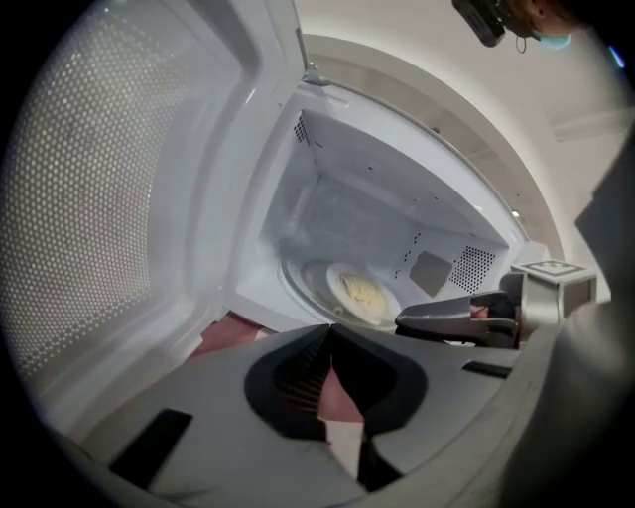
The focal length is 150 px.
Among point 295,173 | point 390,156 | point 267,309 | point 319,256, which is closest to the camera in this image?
point 390,156

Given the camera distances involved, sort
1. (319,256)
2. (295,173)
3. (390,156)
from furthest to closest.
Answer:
(319,256) > (295,173) > (390,156)

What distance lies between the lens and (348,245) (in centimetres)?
38.1

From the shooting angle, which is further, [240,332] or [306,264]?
[306,264]

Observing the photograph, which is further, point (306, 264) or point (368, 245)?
point (368, 245)

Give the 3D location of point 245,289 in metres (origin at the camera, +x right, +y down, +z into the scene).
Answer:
(-0.082, 0.040, 0.140)

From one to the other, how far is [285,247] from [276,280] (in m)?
0.111

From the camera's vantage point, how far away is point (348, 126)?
0.311ft

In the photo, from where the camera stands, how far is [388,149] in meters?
0.102

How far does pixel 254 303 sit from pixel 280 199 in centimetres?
15.1

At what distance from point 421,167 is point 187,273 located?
18.8cm

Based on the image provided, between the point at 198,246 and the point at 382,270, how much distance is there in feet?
1.316

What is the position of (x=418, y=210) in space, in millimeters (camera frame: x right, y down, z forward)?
(198, -84, 285)

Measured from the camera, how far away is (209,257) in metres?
0.088

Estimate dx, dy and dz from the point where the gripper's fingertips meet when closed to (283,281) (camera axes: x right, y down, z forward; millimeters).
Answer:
(-62, -14, 75)

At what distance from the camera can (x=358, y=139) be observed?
0.106 metres

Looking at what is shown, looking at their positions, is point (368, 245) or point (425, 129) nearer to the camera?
point (425, 129)

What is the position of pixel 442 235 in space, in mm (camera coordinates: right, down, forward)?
(235, -30, 256)

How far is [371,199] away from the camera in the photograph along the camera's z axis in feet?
1.124

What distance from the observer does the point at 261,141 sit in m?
0.083

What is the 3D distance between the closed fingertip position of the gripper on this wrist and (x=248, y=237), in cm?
9.8

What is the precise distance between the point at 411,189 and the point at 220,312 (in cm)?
30.8

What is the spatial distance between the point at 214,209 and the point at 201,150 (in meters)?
0.035

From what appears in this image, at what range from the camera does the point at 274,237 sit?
0.250 m

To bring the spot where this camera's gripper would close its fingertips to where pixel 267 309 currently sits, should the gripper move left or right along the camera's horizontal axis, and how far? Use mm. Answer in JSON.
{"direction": "left", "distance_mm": 65}

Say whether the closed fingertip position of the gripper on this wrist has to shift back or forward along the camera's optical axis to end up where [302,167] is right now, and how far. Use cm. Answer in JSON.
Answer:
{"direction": "forward", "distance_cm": 8.7}

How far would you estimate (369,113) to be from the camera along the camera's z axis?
3.50 inches
